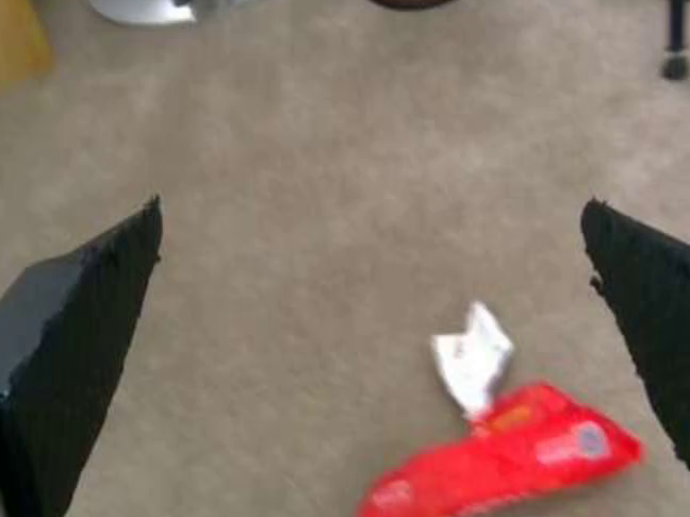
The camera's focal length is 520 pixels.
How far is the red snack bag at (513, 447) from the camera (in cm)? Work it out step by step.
Physical size ≈ 20.9 cm
Endpoints: (370, 490), (608, 419)
Apparent size = √((608 − 370)² + (490 − 419)²) = 248 px
Distance from the camera = focal length × physical size / apparent size = 520 × 20.9 / 248 = 43.8 cm
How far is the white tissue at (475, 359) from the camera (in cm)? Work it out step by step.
Physical size ≈ 7.6 cm
Endpoints: (444, 381), (507, 338)
Apparent size = √((507 − 444)² + (381 − 338)²) = 76 px
Distance from the camera = focal length × physical size / apparent size = 520 × 7.6 / 76 = 52.0 cm
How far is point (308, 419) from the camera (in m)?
0.521
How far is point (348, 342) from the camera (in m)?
0.562
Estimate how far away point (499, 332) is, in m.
0.527
